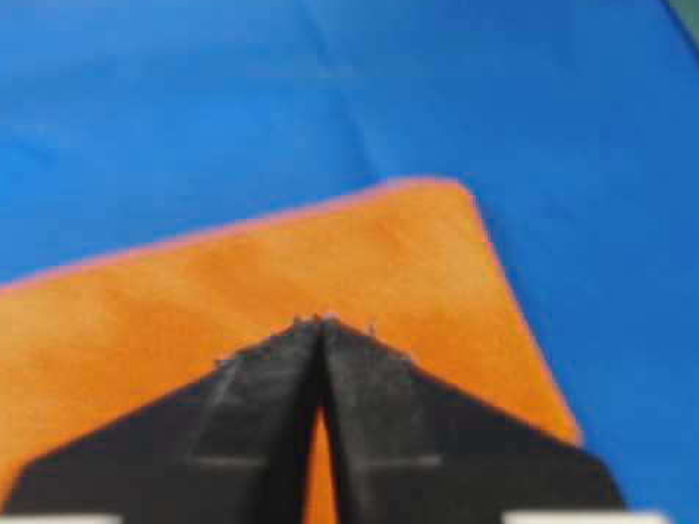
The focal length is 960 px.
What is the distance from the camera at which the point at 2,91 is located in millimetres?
491

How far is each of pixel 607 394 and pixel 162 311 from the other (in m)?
0.182

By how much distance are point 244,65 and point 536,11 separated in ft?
0.519

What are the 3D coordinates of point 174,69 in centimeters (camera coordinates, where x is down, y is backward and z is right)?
(-9.9, -49.7, -9.1)

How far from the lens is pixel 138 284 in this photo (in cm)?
39.6

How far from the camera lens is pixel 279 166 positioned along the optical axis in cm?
45.6

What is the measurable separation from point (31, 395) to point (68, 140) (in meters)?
0.153

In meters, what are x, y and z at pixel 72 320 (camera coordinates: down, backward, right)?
(0.024, -0.385, -0.112)

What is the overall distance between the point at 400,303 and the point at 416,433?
0.301 metres

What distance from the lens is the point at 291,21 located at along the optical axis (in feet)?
1.695

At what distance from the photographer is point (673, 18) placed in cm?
50.8

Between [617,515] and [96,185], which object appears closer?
[617,515]

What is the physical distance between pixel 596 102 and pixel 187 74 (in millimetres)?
207

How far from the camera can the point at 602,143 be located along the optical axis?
18.07 inches

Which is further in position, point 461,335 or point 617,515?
point 461,335

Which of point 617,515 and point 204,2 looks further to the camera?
point 204,2

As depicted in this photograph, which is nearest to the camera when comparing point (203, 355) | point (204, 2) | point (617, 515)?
point (617, 515)

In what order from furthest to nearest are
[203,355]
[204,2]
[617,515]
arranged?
[204,2] > [203,355] > [617,515]

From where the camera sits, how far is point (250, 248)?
1.345 ft

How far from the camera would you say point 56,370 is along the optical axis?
0.372 meters

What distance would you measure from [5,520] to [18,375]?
0.311m

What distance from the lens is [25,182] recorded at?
45.4cm

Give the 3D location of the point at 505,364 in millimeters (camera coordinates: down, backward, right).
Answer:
(41, -381, 62)
